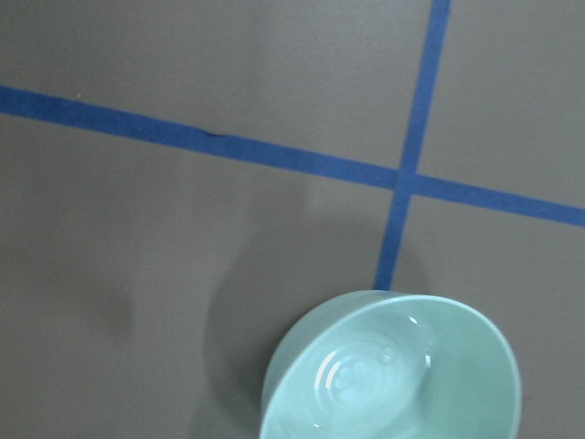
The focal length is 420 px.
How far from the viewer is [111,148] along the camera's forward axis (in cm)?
17.0

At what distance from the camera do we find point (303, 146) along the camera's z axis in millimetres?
189

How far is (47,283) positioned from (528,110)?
23.8 centimetres

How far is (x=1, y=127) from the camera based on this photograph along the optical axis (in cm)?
15.9

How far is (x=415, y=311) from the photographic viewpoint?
20.0cm

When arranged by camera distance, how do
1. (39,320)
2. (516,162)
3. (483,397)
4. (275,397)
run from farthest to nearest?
1. (516,162)
2. (483,397)
3. (39,320)
4. (275,397)

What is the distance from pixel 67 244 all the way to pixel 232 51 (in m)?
0.10

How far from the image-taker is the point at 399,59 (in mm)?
194

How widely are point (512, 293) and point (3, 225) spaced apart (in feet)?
0.80

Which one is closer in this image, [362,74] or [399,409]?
[362,74]

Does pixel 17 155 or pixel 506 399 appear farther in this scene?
pixel 506 399

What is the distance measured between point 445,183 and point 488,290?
6.5cm

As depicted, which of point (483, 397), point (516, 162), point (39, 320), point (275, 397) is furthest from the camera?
point (516, 162)

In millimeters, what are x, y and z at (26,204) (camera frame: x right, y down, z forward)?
(-104, -7, 165)

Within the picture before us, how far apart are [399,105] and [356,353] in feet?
0.39

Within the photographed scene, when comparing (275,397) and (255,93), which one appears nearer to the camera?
(275,397)

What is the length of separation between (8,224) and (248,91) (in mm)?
109

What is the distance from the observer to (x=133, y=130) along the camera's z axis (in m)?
0.17

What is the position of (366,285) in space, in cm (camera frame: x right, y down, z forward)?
(3.6, 3.2, 20.8)

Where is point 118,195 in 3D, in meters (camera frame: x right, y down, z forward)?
(-0.071, -0.011, 0.173)

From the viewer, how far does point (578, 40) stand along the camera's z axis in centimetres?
21.6

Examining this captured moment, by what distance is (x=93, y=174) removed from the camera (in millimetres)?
170

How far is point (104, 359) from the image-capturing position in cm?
18.2
